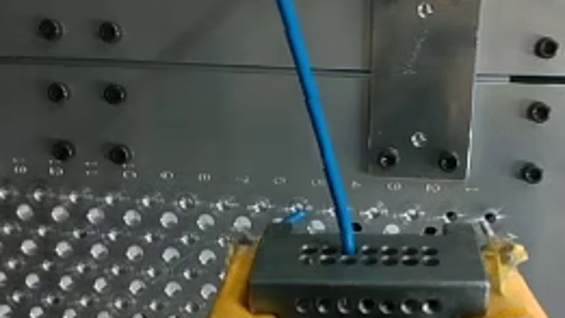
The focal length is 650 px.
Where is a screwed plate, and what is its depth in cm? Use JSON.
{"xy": [425, 68], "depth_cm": 33.4}
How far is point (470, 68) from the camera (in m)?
0.330
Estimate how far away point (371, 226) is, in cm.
36.4
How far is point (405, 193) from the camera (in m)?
0.359
